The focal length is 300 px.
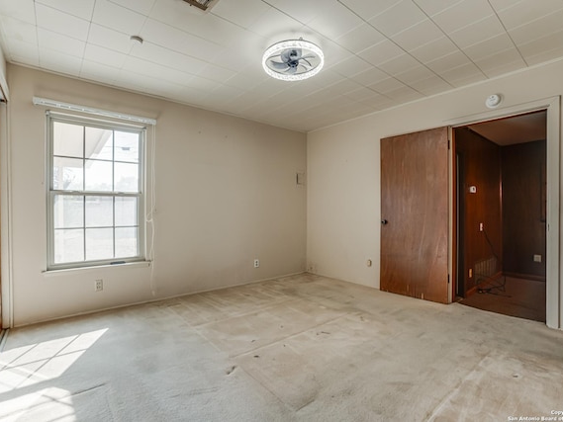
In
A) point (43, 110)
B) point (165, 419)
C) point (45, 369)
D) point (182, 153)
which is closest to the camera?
point (165, 419)

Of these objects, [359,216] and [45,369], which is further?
[359,216]

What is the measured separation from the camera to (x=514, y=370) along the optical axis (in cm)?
224

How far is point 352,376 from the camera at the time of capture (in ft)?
7.08

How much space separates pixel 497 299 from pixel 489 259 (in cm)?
143

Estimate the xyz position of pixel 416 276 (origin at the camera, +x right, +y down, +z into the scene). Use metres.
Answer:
(1.80, 0.88, 4.04)

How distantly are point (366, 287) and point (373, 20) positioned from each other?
3.51 m

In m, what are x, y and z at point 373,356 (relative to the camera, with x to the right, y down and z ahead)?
(0.74, 1.18, 2.44)

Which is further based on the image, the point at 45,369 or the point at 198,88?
the point at 198,88

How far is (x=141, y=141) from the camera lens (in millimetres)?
3795

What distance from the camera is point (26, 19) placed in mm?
2282

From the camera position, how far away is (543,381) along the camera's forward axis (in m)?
2.08

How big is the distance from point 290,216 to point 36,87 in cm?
383

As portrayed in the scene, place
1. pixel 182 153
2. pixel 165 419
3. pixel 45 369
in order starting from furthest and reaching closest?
pixel 182 153, pixel 45 369, pixel 165 419

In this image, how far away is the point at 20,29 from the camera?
239 centimetres

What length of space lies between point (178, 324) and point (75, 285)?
4.22ft

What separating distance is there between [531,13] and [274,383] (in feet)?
10.9

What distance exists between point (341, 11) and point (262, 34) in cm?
67

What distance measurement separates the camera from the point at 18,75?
2.95 m

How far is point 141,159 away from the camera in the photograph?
3.79 meters

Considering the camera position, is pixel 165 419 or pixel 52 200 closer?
pixel 165 419

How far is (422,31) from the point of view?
2.49 meters

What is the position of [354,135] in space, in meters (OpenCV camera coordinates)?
(1.17, -1.20, 4.80)
